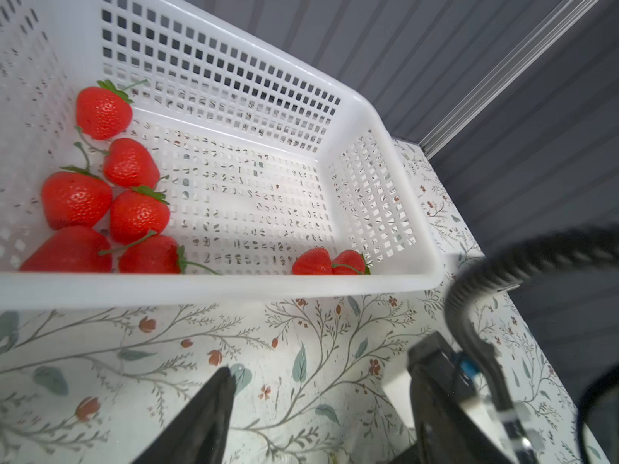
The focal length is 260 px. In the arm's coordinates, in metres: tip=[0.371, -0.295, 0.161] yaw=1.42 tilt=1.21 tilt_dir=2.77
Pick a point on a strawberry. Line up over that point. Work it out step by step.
Strawberry: at (141, 213)
Where the gripper would land: (222, 417)
Offset right in the picture ≈ -0.099 m
Offset up in the picture ≈ 0.117 m
Picture right, in the arm's axes = (cos(yaw), sin(yaw)) = (cos(1.42), sin(1.42)) = (0.150, 0.989)
Picture up, in the arm's axes = (-sin(yaw), cos(yaw)) = (-0.989, 0.150)
Move = offset right × picture right + offset up × picture up = -0.099 × (0.150, 0.989) + 0.117 × (-0.989, 0.150) = (-0.131, -0.080) m
New position = tip + move = (0.371, -0.295) + (-0.131, -0.080) = (0.240, -0.375) m
Distance to move = √((-0.131)² + (-0.080)²) = 0.153 m
Already lined up (within 0.02 m)? 0.153 ≥ 0.02, so no
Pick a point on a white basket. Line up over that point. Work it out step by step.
White basket: at (270, 144)
Where the gripper would land: (222, 417)
Offset right in the picture ≈ -0.009 m (measured in the arm's xy plane; from this camera angle, the point appears right of the landing spot)
Offset up in the picture ≈ 0.285 m
Picture right, in the arm's axes = (cos(yaw), sin(yaw)) = (cos(1.42), sin(1.42)) = (0.150, 0.989)
Picture up, in the arm's axes = (-sin(yaw), cos(yaw)) = (-0.989, 0.150)
Move = offset right × picture right + offset up × picture up = -0.009 × (0.150, 0.989) + 0.285 × (-0.989, 0.150) = (-0.283, 0.034) m
New position = tip + move = (0.371, -0.295) + (-0.283, 0.034) = (0.088, -0.261) m
Distance to move = √((-0.283)² + 0.034²) = 0.285 m
Already lined up (within 0.02 m)? 0.285 ≥ 0.02, so no
